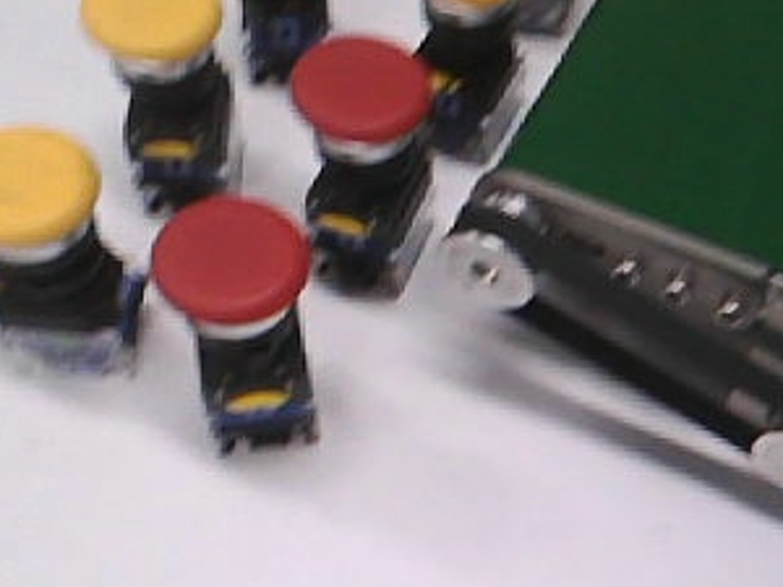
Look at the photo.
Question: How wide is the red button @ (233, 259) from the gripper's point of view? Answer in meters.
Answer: Close to 0.04 m.

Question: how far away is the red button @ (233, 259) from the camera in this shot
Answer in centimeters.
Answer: Looks like 31 cm.

